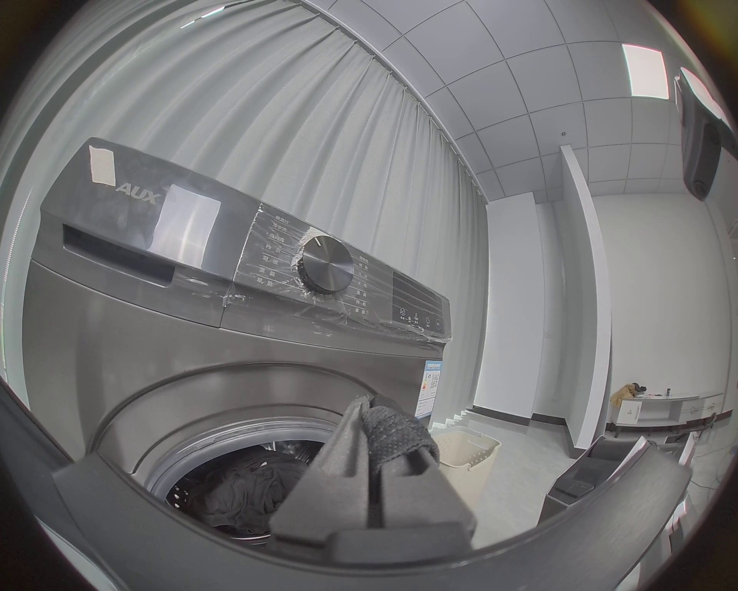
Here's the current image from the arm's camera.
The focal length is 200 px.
Query: Say whether the spot at pixel (x=481, y=246) is located less than 1 m from the camera that shot this.
[1] Yes
[2] No
Result: 2
Query: How far away does the spot at pixel (x=290, y=424) sit from the point where this was shot?
[1] 0.178 m
[2] 0.325 m
Result: 1
Query: Which one is deeper in the image, the spot at pixel (x=471, y=146) or the spot at pixel (x=395, y=112)?
[1] the spot at pixel (x=395, y=112)
[2] the spot at pixel (x=471, y=146)
Result: 2
Query: Please tell me the depth of the spot at pixel (x=193, y=320) as seen from the camera.
[1] 0.267 m
[2] 0.125 m
[3] 0.059 m
Result: 2
